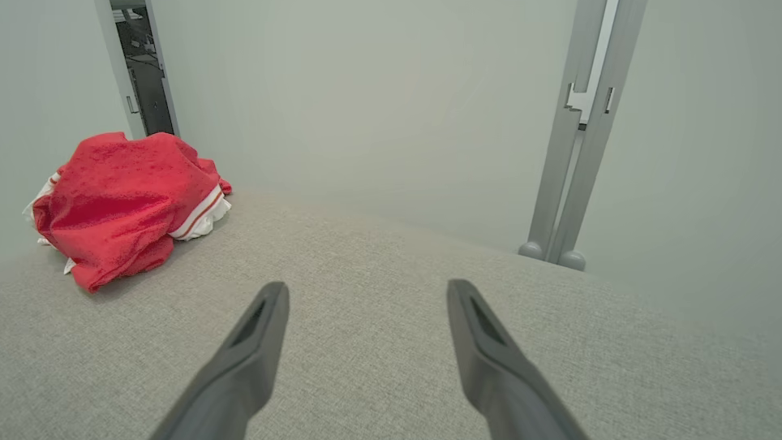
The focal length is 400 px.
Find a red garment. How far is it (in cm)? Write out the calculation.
Position in the image: (138, 186)
Edges: (69, 257), (181, 140)
Span in the image = √((181 − 69)² + (257 − 140)²) = 162 px
Actual span ≈ 16.7 cm
Depth = focal length × actual span / span in the image = 400 × 16.7 / 162 = 41.2 cm
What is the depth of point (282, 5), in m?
0.784
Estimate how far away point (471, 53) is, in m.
0.633
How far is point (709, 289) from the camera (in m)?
0.585
